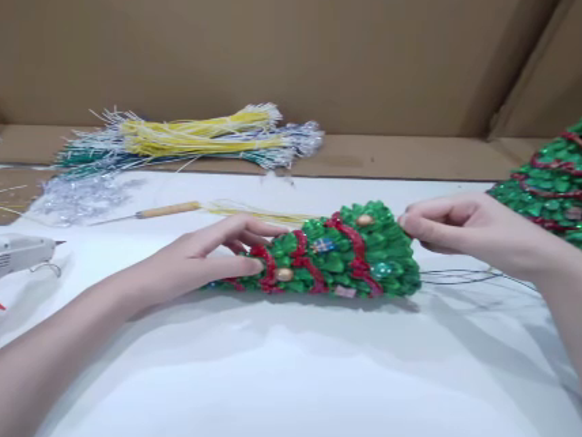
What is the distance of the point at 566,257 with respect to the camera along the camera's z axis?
30.1cm

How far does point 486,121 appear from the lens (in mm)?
704

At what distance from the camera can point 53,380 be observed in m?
0.24

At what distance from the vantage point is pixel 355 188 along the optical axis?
0.55 m

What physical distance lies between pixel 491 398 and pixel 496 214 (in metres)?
0.16

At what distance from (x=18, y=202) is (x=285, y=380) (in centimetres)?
37.7

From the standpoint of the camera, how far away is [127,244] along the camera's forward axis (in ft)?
1.33

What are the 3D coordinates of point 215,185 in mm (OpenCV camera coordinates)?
(-96, -55, 521)

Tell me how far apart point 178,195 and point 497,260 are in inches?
12.89

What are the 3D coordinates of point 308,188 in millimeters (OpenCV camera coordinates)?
(18, -50, 539)

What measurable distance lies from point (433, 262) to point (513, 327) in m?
0.09

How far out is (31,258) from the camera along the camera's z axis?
30.7 cm

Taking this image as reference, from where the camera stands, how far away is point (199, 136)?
1.819 ft

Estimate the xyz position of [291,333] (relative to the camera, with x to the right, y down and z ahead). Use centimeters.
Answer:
(-0.3, 11.5, 33.4)

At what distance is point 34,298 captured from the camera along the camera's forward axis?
0.33 metres

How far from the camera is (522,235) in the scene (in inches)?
12.21

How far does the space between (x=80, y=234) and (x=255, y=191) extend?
214 mm

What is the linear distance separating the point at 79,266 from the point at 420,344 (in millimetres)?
295
